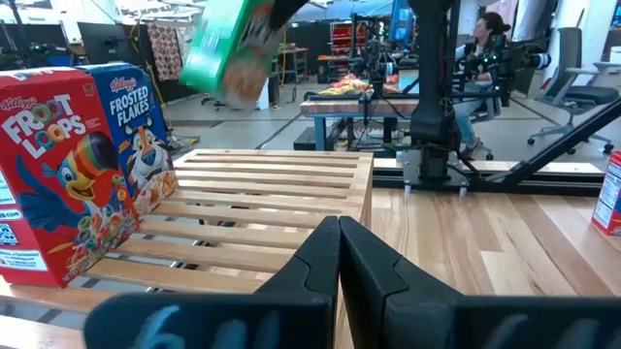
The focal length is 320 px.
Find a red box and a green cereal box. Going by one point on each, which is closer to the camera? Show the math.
Red box: at (68, 212), depth ~ 19.3 cm
Green cereal box: at (227, 67), depth ~ 26.8 cm
Compare the depths: 19.3 < 26.8
Answer: red box
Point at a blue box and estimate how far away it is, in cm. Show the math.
Position in the image: (130, 103)
Edge pixels: (110, 64), (164, 197)
Span in pixels = sqrt((164 - 110)**2 + (197 - 64)**2) = 144 px
Physical span ~ 12.0 cm
Depth = focal length * physical span / span in pixels = 320 * 12.0 / 144 = 26.7 cm
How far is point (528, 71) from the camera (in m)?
1.543
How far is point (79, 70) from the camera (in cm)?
20.2
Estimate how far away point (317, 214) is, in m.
0.260
